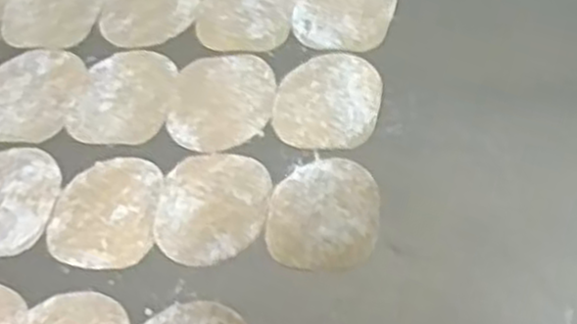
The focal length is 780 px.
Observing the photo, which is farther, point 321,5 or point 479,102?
point 321,5

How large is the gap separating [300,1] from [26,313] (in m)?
0.306

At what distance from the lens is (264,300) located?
52.4cm

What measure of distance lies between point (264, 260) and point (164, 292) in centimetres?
6.9

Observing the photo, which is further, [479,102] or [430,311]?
[479,102]

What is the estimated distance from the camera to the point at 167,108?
0.610m

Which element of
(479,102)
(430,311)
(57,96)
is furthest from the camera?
(57,96)

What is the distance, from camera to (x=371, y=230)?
0.538 m

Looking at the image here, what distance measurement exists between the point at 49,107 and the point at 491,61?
0.339 metres

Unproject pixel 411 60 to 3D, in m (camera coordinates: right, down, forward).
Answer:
(0.096, -0.079, 0.595)

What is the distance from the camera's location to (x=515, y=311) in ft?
1.618

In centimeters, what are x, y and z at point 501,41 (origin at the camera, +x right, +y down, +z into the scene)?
(16.5, -9.4, 59.0)

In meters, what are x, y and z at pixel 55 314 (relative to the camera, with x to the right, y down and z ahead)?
(-0.150, 0.099, 0.549)

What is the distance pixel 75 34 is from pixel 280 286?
0.280 metres

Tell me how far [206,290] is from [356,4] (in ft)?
0.838

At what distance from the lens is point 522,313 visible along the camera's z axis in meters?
0.493

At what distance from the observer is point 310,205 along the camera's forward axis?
553 millimetres

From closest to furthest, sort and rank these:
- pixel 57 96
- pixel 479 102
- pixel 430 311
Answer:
pixel 430 311 → pixel 479 102 → pixel 57 96

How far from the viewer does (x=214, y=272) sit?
543 millimetres

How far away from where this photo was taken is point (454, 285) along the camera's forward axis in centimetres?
50.6

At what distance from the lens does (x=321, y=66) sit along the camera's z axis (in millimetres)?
607

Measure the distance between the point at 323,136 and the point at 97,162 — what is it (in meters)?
0.166
